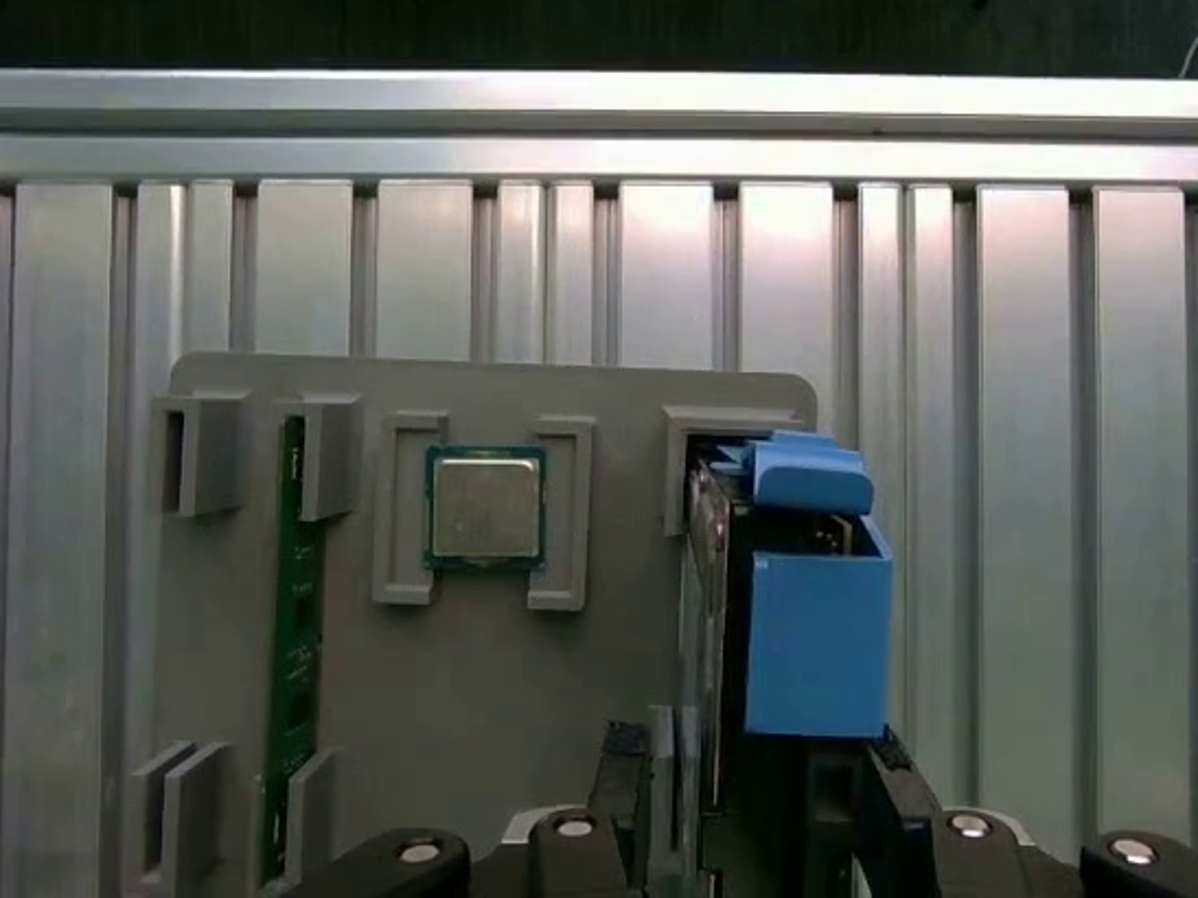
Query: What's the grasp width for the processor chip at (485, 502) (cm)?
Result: I'd estimate 3.4 centimeters.
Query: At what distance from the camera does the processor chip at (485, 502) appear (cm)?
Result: Maybe 26.2 centimeters.
